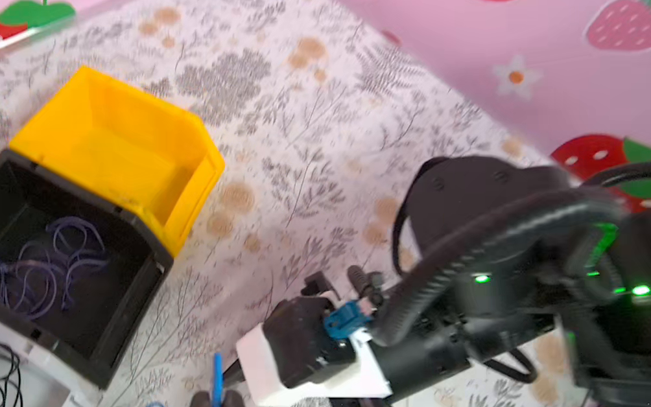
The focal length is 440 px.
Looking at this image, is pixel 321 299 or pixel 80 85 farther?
pixel 80 85

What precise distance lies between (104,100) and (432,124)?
0.439m

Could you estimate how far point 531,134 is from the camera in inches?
29.33

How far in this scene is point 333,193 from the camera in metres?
0.535

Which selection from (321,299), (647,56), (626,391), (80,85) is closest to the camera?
(321,299)

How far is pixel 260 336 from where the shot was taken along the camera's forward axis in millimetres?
213

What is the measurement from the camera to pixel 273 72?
602 millimetres

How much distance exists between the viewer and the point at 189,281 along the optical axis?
0.423 meters

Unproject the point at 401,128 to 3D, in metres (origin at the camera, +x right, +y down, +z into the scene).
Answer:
(0.094, -0.096, 0.624)

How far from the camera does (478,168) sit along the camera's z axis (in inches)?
9.27

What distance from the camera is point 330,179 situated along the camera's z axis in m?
0.544

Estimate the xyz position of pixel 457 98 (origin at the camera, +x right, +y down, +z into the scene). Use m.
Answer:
(0.182, -0.145, 0.690)

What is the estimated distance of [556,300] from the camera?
24.4 cm

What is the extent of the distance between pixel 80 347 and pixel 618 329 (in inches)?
14.76

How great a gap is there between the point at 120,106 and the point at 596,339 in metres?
0.420

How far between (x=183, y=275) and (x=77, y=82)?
0.713ft

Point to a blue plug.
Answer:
[345, 321]

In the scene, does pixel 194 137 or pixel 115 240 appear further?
pixel 194 137
